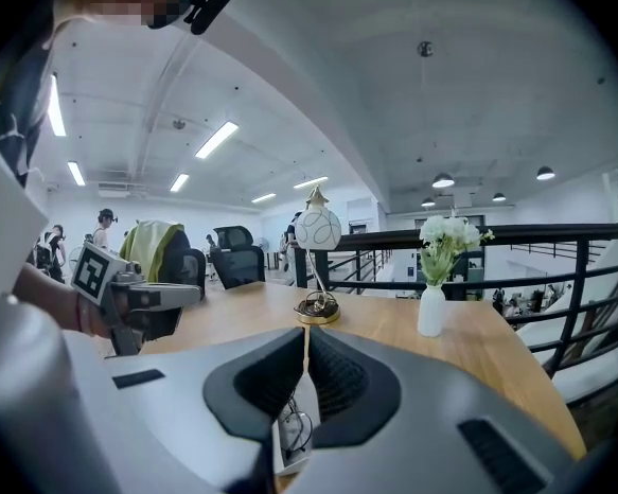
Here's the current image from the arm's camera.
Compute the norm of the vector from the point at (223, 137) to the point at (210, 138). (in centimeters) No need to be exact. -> Around 23 centimeters.
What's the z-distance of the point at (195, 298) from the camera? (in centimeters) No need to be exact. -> I'd estimate 20 centimeters.
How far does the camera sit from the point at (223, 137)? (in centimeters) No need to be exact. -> I'd estimate 217 centimeters.
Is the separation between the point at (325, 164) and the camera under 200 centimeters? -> no
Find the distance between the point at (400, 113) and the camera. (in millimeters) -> I'd say 2233 millimeters.
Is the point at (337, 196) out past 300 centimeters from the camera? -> yes
